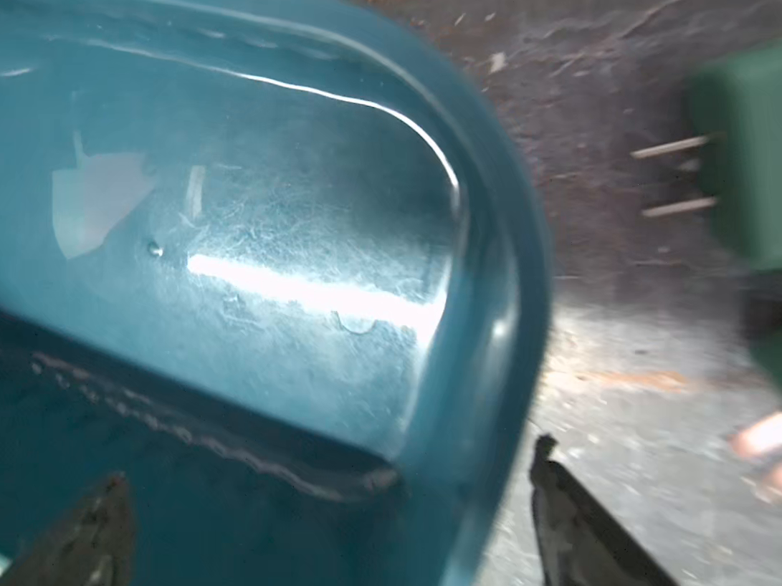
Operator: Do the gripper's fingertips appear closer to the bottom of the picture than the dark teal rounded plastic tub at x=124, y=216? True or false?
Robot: true
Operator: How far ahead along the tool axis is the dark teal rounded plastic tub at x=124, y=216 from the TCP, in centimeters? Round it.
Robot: 11
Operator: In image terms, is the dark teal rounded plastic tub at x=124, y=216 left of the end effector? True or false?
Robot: true
